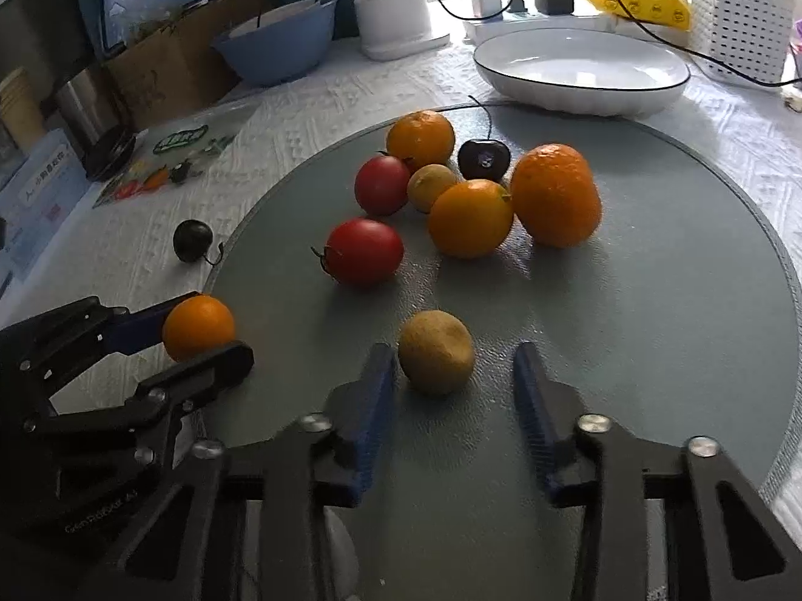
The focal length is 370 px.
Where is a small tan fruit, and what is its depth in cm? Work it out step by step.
Pixel: (435, 346)
Endpoints: (435, 310), (435, 396)
Size in pixels = 396 - 310 = 86 px
True size ≈ 2.9 cm
Depth = focal length × true size / size in pixels = 370 × 2.9 / 86 = 12.5 cm
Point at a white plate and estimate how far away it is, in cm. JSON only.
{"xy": [583, 73], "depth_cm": 28.1}
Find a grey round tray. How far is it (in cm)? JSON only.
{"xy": [674, 319], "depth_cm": 12.9}
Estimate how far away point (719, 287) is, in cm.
13.3
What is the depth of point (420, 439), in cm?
11.5
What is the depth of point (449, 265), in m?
0.164
